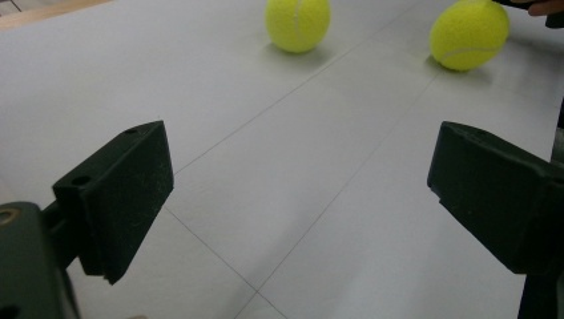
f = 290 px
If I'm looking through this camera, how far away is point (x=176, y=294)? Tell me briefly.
From the viewpoint of this photo, point (x=176, y=294) is 13.9 centimeters away.
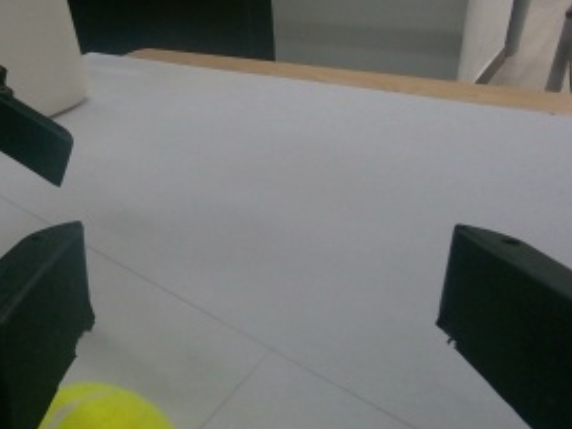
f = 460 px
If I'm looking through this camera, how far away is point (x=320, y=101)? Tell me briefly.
From the viewpoint of this photo, point (x=320, y=101) is 43.0 centimeters away.
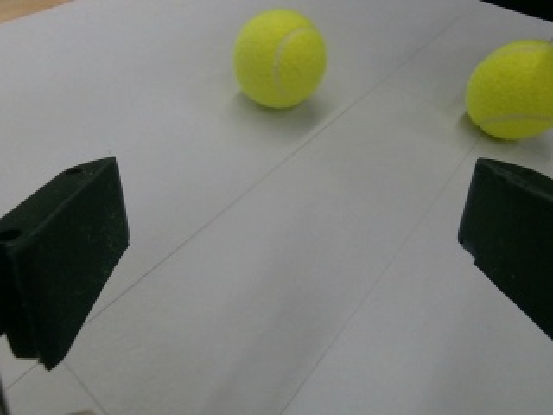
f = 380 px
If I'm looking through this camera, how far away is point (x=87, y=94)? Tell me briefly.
From the viewpoint of this photo, point (x=87, y=94) is 27.8 centimeters away.
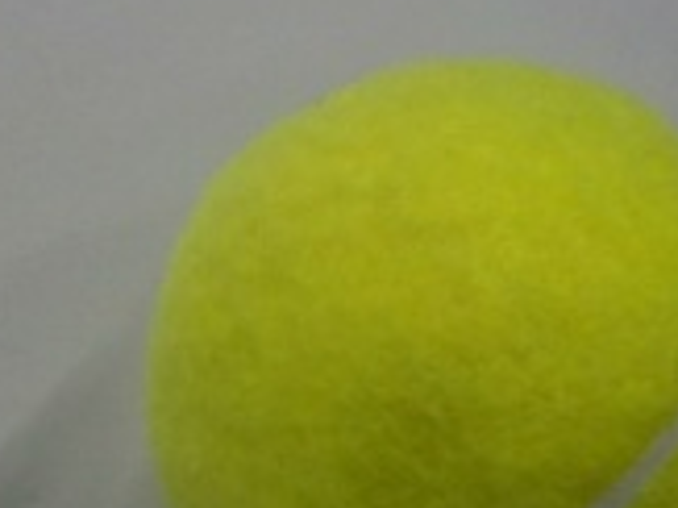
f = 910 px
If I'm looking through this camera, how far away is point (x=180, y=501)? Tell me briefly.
From the viewpoint of this photo, point (x=180, y=501) is 7.9 centimeters away.
